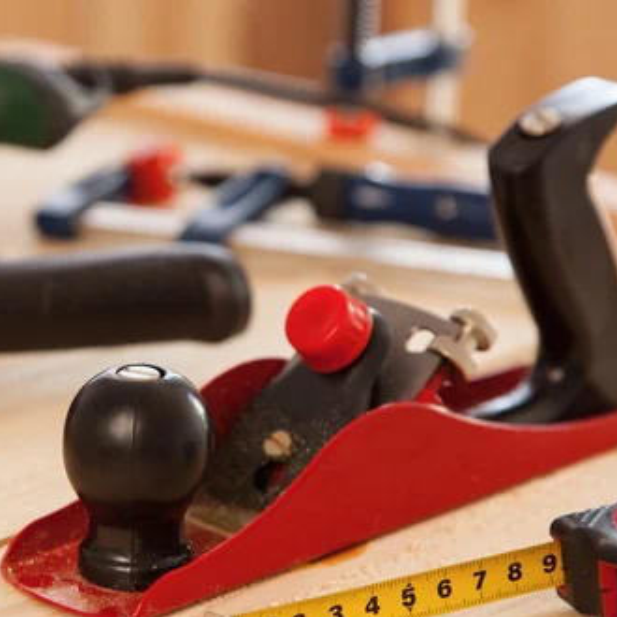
* **the hand plane at (350,410) span across:** 7.0 centimeters.
